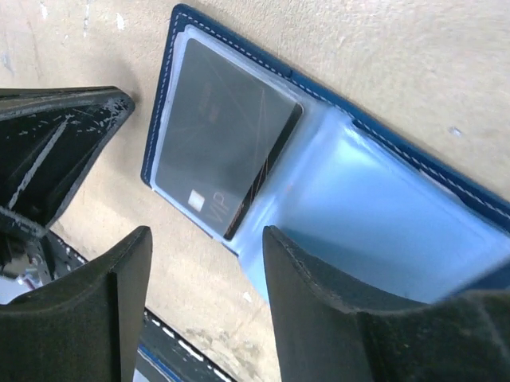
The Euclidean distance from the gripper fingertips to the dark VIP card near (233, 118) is 49 mm.
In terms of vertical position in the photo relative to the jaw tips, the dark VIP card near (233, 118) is further up.
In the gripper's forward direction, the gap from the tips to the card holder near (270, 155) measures 16 mm.
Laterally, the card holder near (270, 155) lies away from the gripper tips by 25 mm to the right.
